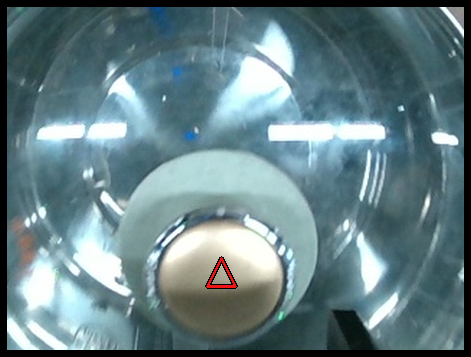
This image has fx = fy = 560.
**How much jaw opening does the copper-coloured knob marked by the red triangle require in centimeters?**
approximately 3.8cm

